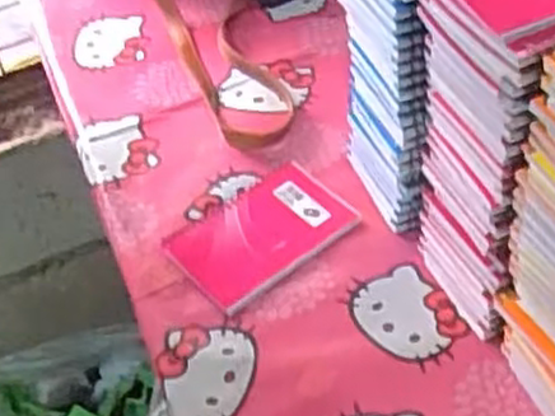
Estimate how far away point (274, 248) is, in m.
0.698
